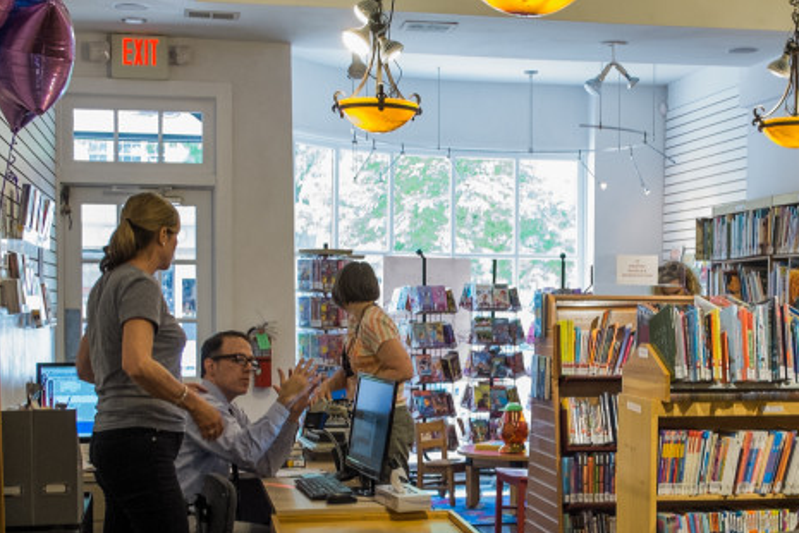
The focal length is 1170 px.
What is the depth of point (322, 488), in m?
4.512
